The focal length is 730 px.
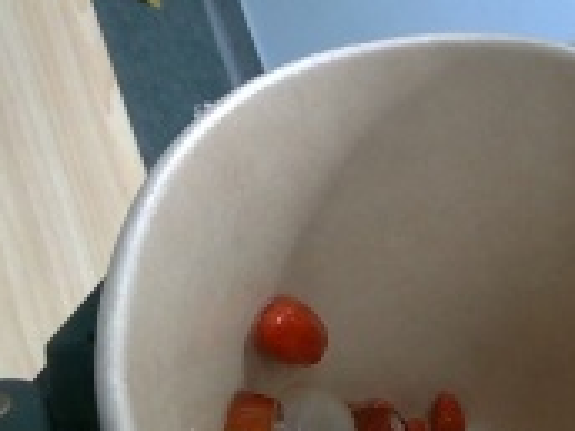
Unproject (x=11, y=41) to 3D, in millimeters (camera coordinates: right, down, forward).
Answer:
(-175, -112, 494)

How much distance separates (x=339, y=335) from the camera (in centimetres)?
12.6

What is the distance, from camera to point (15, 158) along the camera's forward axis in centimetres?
45.5

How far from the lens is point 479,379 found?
0.440 feet

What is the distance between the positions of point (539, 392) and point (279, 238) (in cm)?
5.8

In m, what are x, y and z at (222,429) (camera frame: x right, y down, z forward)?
(-0.008, 0.028, 0.096)

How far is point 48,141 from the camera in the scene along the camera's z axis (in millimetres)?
479

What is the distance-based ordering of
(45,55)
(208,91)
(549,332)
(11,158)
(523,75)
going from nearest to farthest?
(523,75), (549,332), (11,158), (45,55), (208,91)

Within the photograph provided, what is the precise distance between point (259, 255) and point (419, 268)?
0.110ft

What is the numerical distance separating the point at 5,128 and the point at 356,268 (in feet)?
1.276

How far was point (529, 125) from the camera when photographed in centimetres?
9.8

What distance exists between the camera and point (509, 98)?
0.315 feet

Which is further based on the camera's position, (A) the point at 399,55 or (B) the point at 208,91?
(B) the point at 208,91

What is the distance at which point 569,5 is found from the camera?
1.317 m

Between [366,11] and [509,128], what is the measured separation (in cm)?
156.7

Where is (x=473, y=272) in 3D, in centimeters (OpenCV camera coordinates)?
(3.1, 1.0, 12.0)

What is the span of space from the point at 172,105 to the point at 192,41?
0.234 m

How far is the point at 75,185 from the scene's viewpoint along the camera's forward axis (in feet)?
1.575

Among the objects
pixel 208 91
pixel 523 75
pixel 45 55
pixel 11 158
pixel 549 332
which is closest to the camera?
pixel 523 75

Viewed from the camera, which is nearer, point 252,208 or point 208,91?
point 252,208

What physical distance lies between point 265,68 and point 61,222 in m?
1.368

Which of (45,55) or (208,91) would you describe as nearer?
(45,55)

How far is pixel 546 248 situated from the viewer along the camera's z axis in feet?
0.358
